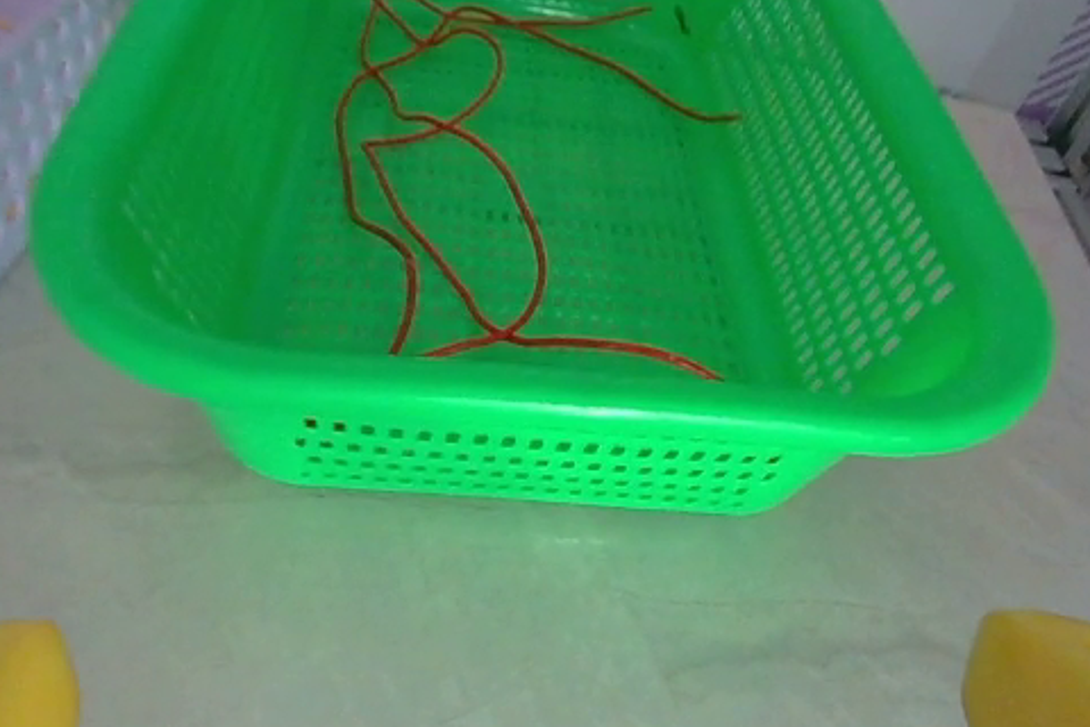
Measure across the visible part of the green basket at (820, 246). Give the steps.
Actual span ≈ 26.3 cm
Edge pixels: (71, 118), (982, 180)
Span in pixels = √((982 - 71)² + (180 - 118)²) = 913 px
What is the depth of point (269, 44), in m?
0.361
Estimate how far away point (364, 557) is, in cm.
26.6
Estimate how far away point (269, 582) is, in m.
0.256
